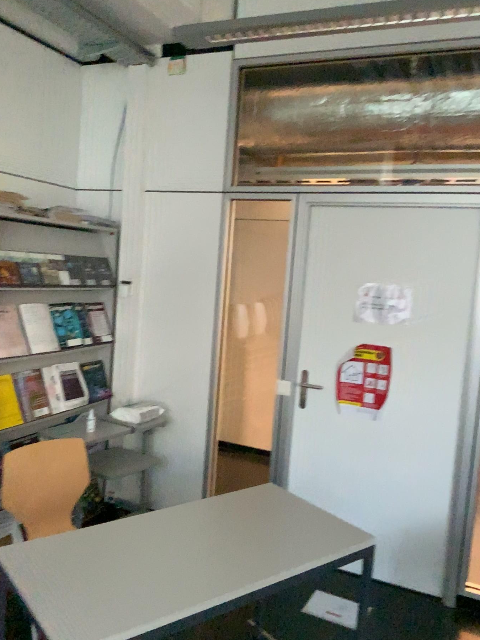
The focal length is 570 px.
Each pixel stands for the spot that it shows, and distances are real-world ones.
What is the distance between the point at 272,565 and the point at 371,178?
261 centimetres

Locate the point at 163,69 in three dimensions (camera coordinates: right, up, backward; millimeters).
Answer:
(-483, 1575, -3542)

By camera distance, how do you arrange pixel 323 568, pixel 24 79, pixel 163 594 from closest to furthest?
pixel 163 594
pixel 323 568
pixel 24 79

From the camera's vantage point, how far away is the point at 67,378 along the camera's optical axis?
3.41 meters

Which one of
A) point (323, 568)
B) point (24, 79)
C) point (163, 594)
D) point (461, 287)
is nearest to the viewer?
point (163, 594)

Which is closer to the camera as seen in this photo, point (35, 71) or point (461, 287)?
point (461, 287)

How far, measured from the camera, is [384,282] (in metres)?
3.10

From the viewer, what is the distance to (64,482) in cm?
270

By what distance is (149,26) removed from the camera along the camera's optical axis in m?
2.96

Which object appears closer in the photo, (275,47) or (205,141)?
(275,47)

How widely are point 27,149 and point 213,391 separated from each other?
6.12 feet

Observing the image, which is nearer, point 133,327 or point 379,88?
point 379,88

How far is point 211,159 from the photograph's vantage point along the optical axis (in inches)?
135

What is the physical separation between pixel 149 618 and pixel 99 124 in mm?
3136

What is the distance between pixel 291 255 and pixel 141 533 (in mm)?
1820

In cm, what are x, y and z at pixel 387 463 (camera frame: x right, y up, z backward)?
(81, -80, -315)

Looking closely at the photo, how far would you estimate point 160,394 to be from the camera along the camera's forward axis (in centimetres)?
367

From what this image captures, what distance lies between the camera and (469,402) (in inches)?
116

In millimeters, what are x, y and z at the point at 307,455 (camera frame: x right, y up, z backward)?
(393, -795, -3333)

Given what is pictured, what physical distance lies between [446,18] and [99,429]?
2602 mm

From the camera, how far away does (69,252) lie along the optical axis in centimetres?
337

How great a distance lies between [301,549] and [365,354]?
1386 millimetres

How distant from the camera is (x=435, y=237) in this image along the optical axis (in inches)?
117
